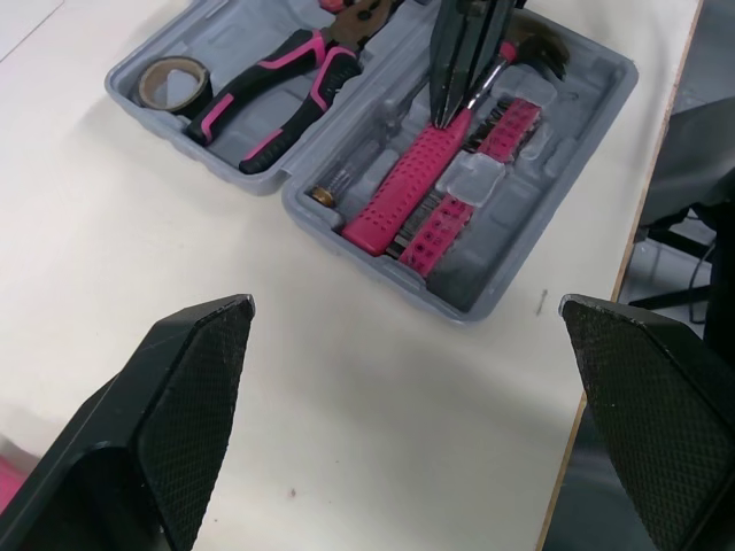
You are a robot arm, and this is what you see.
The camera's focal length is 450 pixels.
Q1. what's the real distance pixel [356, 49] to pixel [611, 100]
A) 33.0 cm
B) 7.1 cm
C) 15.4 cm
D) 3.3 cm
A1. C

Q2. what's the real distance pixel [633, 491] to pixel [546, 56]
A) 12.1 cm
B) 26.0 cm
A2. B

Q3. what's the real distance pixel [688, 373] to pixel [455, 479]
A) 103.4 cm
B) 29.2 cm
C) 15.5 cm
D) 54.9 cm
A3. C

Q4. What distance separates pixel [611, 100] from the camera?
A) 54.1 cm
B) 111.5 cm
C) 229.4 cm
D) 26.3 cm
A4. D

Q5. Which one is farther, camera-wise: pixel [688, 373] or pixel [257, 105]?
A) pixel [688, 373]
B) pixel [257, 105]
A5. B

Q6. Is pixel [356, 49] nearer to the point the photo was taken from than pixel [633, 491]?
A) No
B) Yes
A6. A

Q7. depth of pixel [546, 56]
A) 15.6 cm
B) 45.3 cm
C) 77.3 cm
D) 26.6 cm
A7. D

